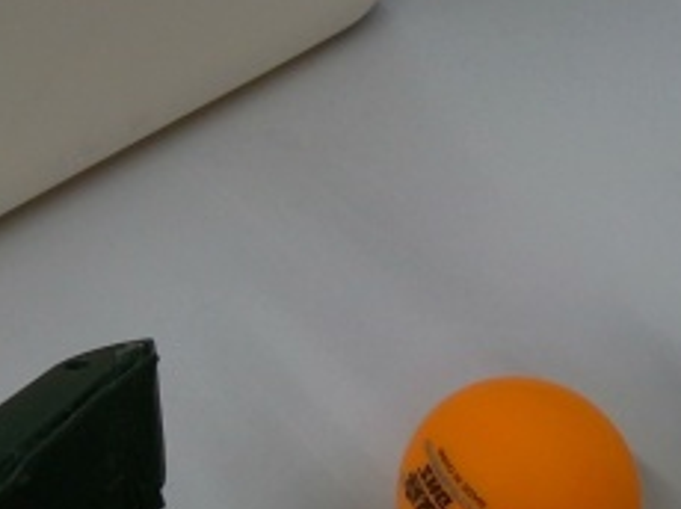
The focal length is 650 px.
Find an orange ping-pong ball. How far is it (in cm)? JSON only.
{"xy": [519, 498], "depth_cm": 9.2}
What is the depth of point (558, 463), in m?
0.094
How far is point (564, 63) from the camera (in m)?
0.212
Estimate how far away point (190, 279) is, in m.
0.164
